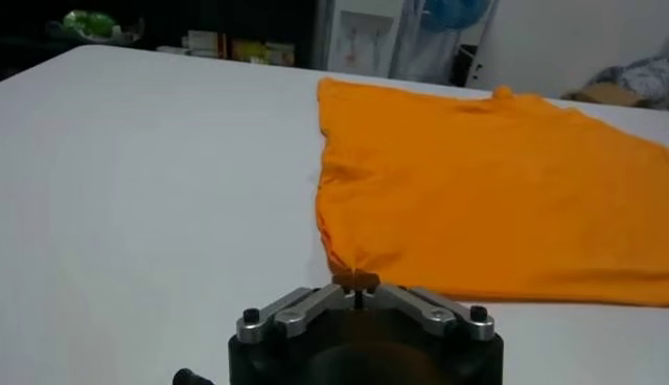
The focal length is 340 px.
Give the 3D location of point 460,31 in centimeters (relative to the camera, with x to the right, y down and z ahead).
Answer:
(67.9, -90.3, 188.6)

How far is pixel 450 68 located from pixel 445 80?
2.68 inches

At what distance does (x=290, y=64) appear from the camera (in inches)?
69.84

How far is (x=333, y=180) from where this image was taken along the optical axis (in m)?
0.34

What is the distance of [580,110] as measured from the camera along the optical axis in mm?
670

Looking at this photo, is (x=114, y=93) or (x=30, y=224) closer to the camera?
(x=30, y=224)

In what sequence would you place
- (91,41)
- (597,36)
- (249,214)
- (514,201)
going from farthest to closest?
(597,36), (91,41), (514,201), (249,214)

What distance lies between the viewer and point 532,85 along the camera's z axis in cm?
213.8

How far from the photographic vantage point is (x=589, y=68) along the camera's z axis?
2.10 m

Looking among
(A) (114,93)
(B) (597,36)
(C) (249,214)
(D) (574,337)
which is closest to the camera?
(D) (574,337)

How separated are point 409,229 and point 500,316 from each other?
0.10m

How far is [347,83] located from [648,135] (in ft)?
1.76

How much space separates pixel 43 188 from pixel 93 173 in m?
0.04

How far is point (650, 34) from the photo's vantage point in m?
2.02

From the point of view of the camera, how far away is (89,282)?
8.40 inches

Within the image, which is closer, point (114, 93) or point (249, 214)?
point (249, 214)

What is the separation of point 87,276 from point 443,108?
0.51m

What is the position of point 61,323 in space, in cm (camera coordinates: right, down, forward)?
(-15.5, 7.2, 19.0)

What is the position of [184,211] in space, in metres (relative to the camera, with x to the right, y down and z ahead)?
(-0.124, 0.013, 0.278)

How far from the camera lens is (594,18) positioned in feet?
6.34

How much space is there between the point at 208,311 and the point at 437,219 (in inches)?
8.02

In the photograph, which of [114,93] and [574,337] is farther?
[114,93]

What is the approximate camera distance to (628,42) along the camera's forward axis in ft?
6.66
